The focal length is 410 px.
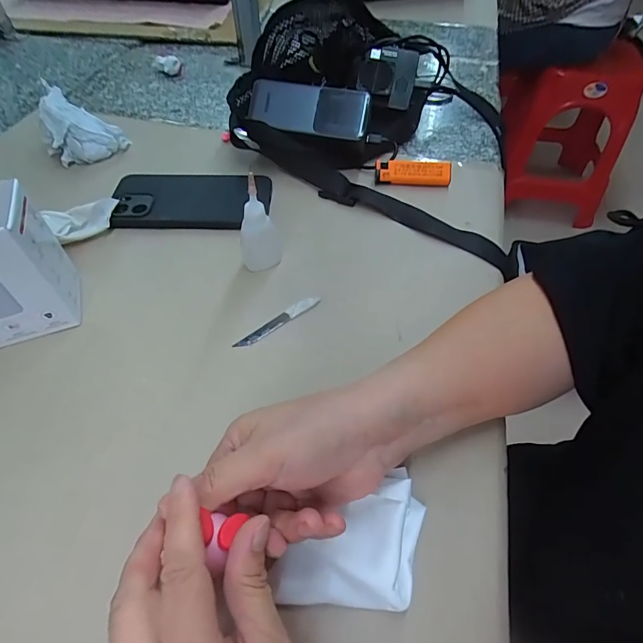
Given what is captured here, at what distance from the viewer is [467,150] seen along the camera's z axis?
49.6 cm

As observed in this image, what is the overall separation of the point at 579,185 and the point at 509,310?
4.845 ft

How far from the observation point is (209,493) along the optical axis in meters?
0.200

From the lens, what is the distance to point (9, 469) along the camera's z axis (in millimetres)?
273

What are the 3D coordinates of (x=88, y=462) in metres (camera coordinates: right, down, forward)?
(-0.156, 0.094, 0.277)

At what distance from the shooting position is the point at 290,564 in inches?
8.93

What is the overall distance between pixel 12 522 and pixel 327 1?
0.547 m

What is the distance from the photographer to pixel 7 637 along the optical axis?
0.222 metres

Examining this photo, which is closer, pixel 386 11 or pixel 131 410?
pixel 131 410

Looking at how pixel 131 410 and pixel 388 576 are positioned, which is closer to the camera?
pixel 388 576

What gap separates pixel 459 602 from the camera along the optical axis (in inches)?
9.14

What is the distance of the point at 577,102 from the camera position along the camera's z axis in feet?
4.090

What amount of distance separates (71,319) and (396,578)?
11.99 inches

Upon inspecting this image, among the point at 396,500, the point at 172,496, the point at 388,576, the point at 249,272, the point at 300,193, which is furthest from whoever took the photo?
the point at 300,193

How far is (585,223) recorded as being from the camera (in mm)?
1487

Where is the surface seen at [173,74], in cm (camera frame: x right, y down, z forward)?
(-22.7, -37.7, 63.4)

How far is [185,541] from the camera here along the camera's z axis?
0.556ft

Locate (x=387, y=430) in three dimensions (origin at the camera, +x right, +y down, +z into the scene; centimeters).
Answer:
(3.5, 5.7, 21.8)

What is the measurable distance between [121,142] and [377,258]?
1.153 feet

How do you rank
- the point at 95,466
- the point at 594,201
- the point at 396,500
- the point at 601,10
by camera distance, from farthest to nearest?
the point at 594,201 → the point at 601,10 → the point at 95,466 → the point at 396,500

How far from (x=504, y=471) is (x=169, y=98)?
2.069 feet

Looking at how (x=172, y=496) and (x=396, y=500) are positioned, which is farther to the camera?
(x=396, y=500)

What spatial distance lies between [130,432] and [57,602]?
100mm
